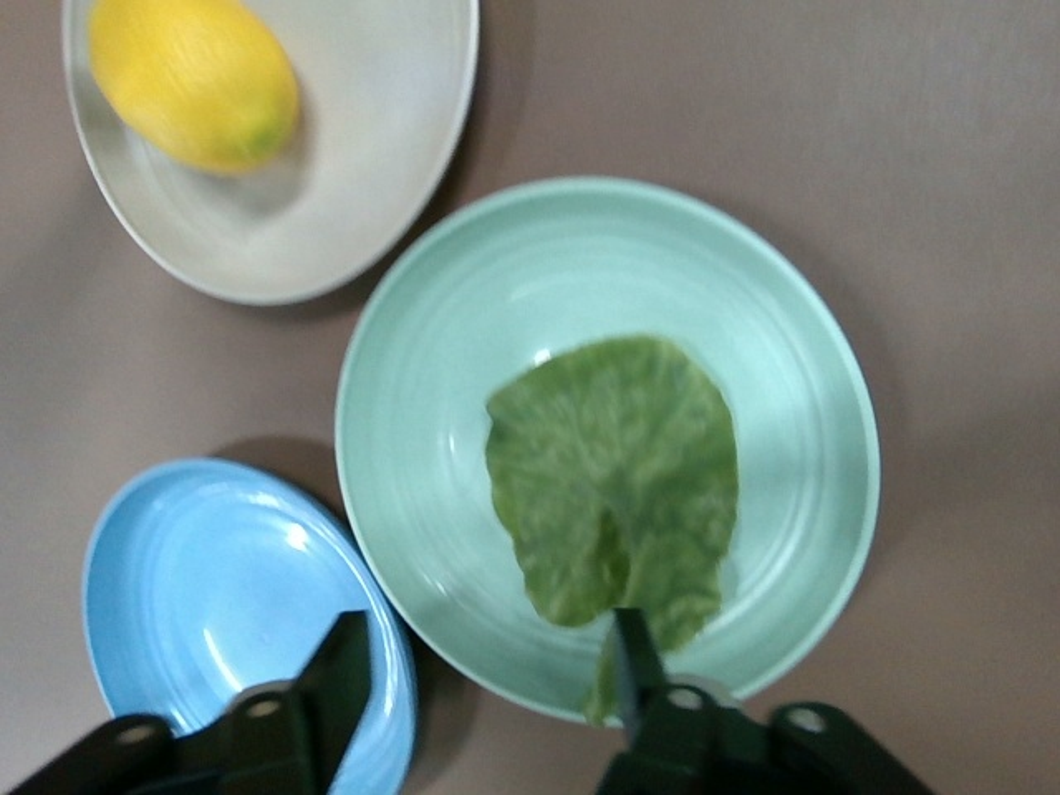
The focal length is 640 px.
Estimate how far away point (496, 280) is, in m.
0.243
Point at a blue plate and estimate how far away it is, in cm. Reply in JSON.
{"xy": [201, 598], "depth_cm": 32.8}
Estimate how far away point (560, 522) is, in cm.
23.9
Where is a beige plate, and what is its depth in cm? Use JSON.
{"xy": [373, 149], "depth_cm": 25.6}
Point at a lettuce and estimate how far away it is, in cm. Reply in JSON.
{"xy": [621, 481], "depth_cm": 23.0}
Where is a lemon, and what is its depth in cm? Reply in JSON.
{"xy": [191, 75], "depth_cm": 22.0}
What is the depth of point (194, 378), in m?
0.317
